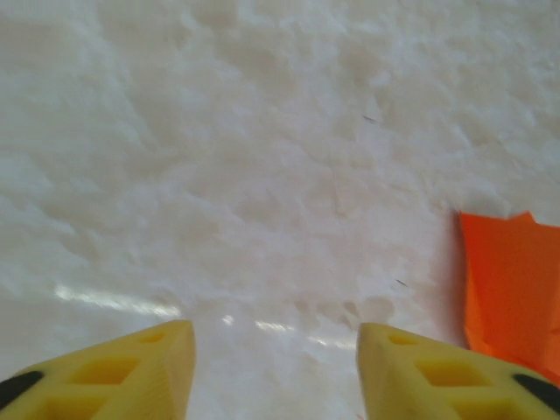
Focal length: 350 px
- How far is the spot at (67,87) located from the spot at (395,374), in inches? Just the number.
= 11.1
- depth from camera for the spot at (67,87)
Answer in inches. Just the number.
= 9.9
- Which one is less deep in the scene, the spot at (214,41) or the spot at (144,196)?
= spot at (144,196)
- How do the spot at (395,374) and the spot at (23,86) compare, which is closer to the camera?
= spot at (395,374)
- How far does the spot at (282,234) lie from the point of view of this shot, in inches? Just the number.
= 10.0
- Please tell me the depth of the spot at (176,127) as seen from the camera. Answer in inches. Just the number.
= 10.2
